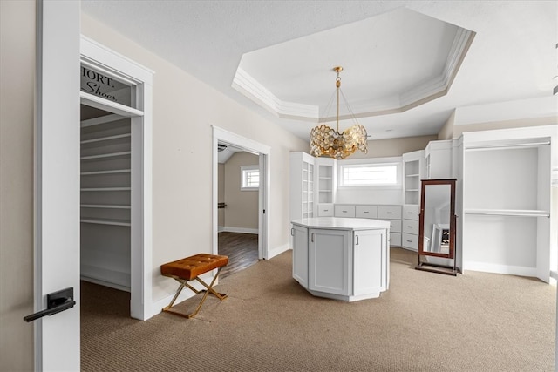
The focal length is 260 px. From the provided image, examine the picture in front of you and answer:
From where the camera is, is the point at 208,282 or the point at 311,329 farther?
the point at 208,282

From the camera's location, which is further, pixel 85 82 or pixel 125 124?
pixel 125 124

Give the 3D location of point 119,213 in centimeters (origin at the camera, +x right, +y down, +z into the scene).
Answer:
(-215, 37, 350)

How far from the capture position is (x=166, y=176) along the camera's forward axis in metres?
2.88

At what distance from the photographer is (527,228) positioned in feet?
13.2

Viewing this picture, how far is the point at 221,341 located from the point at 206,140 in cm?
235

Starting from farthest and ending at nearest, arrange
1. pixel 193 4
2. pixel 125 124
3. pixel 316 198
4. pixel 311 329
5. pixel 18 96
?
pixel 316 198, pixel 125 124, pixel 311 329, pixel 193 4, pixel 18 96

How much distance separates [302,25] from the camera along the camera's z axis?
2.25m

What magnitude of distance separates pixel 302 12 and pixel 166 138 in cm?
184

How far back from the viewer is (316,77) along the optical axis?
386 centimetres

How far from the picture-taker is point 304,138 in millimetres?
6668

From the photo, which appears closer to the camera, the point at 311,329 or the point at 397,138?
the point at 311,329

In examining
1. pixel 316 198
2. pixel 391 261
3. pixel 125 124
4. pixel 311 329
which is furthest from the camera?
pixel 316 198

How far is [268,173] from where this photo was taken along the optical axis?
495 centimetres

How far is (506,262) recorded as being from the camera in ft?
13.6

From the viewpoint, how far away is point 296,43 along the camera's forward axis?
301 cm

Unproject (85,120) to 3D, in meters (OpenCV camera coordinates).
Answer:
(-2.56, -0.87, 3.43)

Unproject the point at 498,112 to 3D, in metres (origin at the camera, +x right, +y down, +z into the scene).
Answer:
(3.48, -1.16, 4.12)

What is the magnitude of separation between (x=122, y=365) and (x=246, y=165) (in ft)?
21.0

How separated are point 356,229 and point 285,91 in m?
2.72

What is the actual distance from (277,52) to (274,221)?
122 inches

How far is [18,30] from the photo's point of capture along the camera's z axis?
2.58 feet

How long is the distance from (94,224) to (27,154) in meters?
3.48
